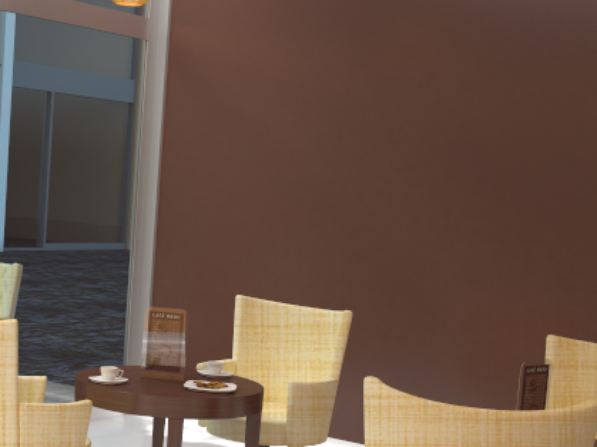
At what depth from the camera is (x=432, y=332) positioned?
7379 millimetres

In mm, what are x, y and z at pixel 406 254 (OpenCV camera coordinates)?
(621, 182, 7484)

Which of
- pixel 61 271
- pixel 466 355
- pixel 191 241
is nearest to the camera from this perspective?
pixel 466 355

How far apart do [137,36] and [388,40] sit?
1.69 metres

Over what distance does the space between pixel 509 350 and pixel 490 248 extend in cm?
57

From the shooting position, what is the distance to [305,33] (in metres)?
7.87

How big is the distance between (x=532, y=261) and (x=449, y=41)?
133 centimetres

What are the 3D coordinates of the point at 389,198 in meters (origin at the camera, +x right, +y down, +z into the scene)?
(0.52, -0.14, 7.55)

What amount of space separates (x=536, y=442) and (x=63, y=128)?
14.9 feet

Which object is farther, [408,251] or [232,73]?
[232,73]

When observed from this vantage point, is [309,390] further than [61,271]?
No

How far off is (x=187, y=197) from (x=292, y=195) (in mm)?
798

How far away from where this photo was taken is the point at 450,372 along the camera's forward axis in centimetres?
731

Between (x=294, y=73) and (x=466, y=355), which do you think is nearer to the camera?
(x=466, y=355)

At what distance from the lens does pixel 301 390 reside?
20.0 ft

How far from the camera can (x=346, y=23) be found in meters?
7.72

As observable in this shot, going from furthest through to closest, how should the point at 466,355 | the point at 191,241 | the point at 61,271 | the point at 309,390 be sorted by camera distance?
1. the point at 191,241
2. the point at 61,271
3. the point at 466,355
4. the point at 309,390

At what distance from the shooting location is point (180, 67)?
27.4ft

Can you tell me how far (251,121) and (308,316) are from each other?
1.82 m

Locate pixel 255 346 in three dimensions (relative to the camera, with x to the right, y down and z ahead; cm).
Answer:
(-23, 66, 673)

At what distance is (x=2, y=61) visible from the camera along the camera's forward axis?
7166 millimetres

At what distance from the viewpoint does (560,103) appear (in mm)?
6976

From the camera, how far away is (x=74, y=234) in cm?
783
